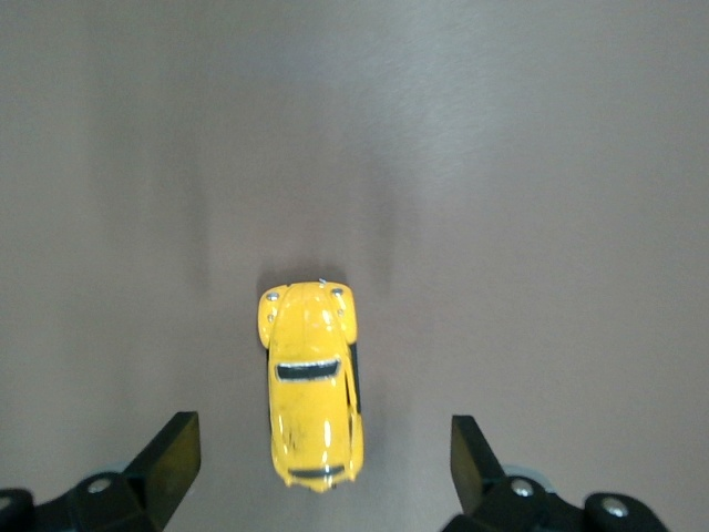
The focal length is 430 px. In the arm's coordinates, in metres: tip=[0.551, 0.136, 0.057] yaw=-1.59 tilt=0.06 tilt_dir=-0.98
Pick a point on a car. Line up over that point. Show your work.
Car: at (311, 384)
Spot straight below the gripper: (329, 395)
Error right in the image ≈ -0.007 m
Error up in the image ≈ 0.006 m
Image right, in the arm's axes = (cos(yaw), sin(yaw)) = (cos(-1.59), sin(-1.59)) = (-0.019, -1.000)
Image up, in the arm's axes = (-sin(yaw), cos(yaw)) = (1.000, -0.019)
Move = error right * image right + error up * image up = -0.007 * (-0.019, -1.000) + 0.006 * (1.000, -0.019) = (0.006, 0.007) m
New position = tip + move = (0.551, 0.136) + (0.006, 0.007) = (0.557, 0.143) m
Distance to move = sqrt(0.006^2 + 0.007^2) = 0.009 m
Lined up to begin with (within 0.02 m)? 0.009 < 0.02, so yes
